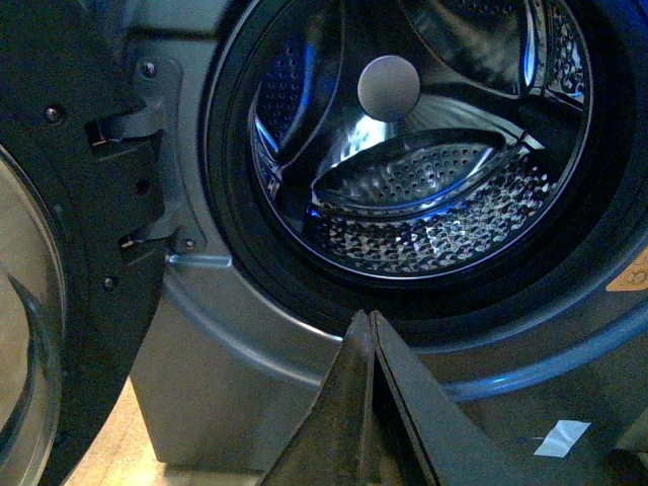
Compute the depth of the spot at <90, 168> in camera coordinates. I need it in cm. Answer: The depth of the spot at <90, 168> is 24.5 centimeters.
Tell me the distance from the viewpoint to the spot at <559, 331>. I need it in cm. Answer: The range from the camera to the spot at <559, 331> is 39.5 centimeters.
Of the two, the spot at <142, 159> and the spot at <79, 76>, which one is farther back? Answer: From the camera's viewpoint, the farther of the spot at <142, 159> and the spot at <79, 76> is the spot at <142, 159>.
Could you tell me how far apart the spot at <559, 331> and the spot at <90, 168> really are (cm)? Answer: The real-world distance between the spot at <559, 331> and the spot at <90, 168> is approximately 42.4 centimeters.
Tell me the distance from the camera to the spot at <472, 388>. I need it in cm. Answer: The spot at <472, 388> sits 43.4 centimeters from the camera.
